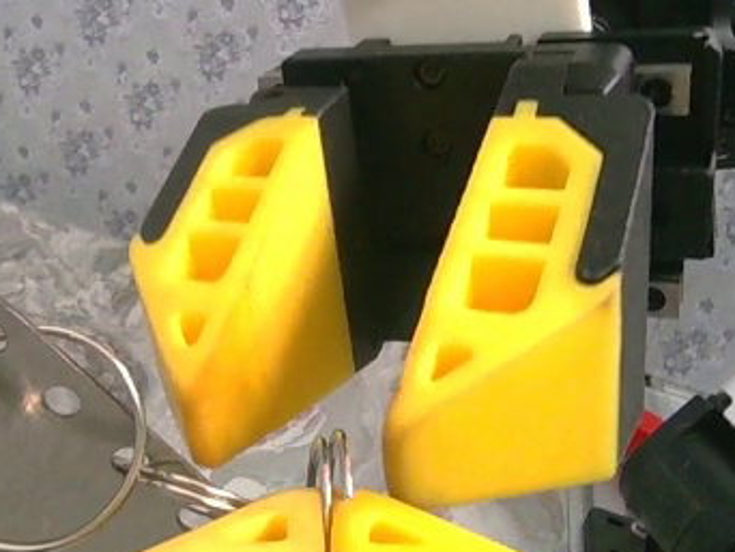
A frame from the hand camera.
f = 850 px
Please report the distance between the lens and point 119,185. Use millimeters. 794 millimeters.
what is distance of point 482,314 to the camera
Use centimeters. 11.4 centimeters.
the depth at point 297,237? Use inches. 5.8 inches.
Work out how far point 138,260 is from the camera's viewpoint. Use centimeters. 13.8 centimeters.
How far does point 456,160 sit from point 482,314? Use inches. 2.5 inches.
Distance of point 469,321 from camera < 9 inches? Yep.
